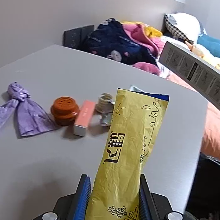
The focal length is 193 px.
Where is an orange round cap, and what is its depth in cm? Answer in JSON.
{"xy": [64, 106], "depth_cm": 28.0}
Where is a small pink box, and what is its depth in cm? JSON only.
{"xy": [84, 117], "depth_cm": 28.8}
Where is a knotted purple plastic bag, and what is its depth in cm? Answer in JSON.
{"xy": [19, 114], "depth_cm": 28.7}
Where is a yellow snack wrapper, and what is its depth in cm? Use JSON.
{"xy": [128, 158], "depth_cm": 11.7}
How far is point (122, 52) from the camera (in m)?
0.625
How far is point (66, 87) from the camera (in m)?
0.380
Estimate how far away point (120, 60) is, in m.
0.626
